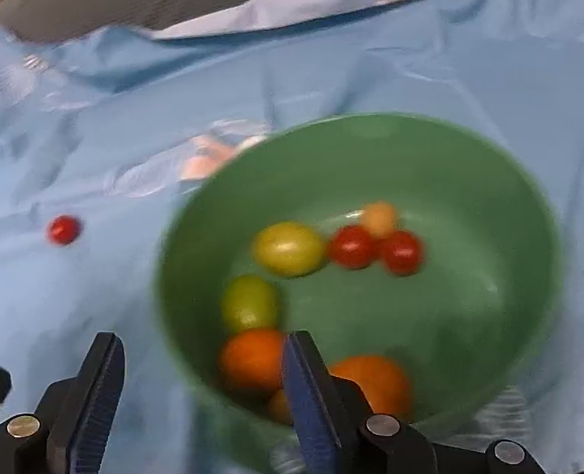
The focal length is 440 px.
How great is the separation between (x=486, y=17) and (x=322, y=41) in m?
0.223

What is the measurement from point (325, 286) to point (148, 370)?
0.121 metres

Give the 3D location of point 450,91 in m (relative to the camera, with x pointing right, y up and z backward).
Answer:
(0.167, 0.145, -0.415)

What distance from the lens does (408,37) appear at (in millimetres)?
454

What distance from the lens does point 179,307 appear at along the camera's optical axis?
223mm

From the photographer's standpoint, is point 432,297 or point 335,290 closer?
point 432,297

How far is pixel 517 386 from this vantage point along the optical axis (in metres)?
0.209

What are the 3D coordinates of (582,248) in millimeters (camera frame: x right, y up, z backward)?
(207, -9, -262)

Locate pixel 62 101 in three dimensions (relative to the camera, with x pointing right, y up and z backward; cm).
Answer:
(-34.4, 21.1, -58.5)

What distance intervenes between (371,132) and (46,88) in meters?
0.542

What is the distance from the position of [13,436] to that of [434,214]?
266 millimetres

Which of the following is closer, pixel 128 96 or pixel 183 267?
pixel 183 267

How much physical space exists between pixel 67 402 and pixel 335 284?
0.214 metres

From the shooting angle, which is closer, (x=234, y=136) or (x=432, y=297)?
(x=432, y=297)

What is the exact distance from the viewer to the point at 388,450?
75 mm

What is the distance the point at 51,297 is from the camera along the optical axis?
32.6 centimetres

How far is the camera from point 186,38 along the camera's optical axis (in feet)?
1.840

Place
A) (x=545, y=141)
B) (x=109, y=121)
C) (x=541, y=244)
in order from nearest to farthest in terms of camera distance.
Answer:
(x=541, y=244)
(x=545, y=141)
(x=109, y=121)

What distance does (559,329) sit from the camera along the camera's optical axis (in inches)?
8.98

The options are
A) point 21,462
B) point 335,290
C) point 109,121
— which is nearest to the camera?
point 21,462

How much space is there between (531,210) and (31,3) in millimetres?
717

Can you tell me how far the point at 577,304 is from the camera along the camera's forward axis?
9.27 inches

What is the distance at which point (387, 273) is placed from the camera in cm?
27.7
